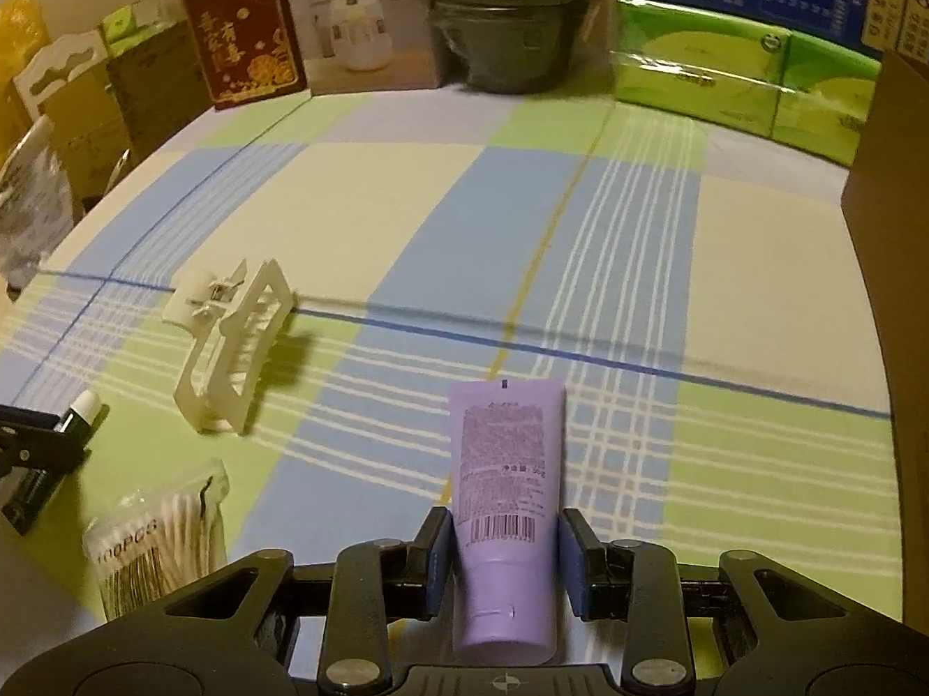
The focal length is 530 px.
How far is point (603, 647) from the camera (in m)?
0.135
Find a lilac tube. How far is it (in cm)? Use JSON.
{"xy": [508, 425], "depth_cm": 15.4}
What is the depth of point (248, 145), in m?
0.370
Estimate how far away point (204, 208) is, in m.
0.316
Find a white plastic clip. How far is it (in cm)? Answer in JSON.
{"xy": [245, 309], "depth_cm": 19.6}
